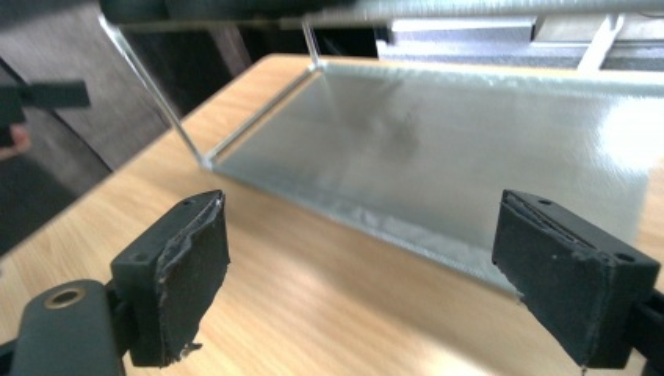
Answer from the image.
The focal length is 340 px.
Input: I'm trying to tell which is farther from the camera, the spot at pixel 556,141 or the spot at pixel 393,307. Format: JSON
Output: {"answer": "spot at pixel 556,141"}
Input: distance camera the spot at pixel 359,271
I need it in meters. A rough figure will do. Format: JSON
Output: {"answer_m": 0.29}
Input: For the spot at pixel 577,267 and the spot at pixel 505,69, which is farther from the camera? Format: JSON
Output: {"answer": "spot at pixel 505,69"}
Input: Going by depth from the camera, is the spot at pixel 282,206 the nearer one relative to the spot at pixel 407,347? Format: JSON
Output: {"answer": false}
